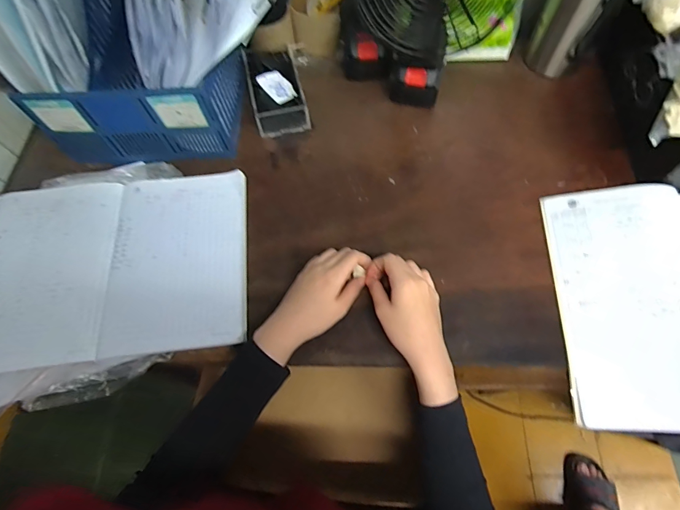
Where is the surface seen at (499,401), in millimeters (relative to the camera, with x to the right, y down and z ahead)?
(455, 416, 1067)

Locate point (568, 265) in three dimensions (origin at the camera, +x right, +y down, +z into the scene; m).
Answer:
(0.294, 0.013, 0.479)

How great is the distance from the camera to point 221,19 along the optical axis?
1.421 ft

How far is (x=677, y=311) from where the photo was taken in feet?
1.381

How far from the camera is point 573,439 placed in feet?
3.316

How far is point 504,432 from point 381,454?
0.643m

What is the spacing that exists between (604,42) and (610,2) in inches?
3.95

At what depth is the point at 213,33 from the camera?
442 mm

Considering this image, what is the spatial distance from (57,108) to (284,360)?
0.418 meters

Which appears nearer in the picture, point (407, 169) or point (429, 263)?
point (429, 263)

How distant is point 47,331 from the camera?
0.472 m

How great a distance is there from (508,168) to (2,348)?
27.31 inches

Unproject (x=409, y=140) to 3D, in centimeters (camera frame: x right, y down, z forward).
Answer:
(10.8, -17.7, 58.7)

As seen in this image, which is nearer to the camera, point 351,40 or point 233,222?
point 233,222

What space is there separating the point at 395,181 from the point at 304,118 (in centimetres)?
17.3

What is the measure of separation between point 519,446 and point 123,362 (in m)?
1.028

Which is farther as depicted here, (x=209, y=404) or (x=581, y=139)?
(x=581, y=139)

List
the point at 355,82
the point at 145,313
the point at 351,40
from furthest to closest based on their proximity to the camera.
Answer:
the point at 355,82, the point at 351,40, the point at 145,313

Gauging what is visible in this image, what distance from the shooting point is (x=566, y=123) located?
58.8 cm

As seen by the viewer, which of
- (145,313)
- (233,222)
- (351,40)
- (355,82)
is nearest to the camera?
(145,313)

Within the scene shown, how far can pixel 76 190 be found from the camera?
0.547 m

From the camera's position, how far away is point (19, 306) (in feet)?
1.591

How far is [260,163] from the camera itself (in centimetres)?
58.1
